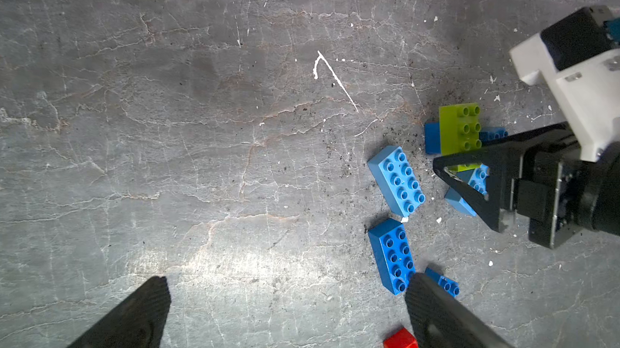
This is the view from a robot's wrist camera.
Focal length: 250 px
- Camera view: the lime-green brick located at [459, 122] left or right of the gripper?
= right
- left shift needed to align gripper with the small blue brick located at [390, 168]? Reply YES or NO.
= NO.
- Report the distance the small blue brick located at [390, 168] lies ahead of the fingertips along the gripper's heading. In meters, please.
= 0.150
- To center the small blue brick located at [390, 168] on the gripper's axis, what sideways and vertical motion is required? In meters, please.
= right: 0.102, then down: 0.036
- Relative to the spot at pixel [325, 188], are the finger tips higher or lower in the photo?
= Lower.
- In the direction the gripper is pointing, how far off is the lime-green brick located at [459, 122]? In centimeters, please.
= 17.3
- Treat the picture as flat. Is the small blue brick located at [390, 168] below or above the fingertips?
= Above.
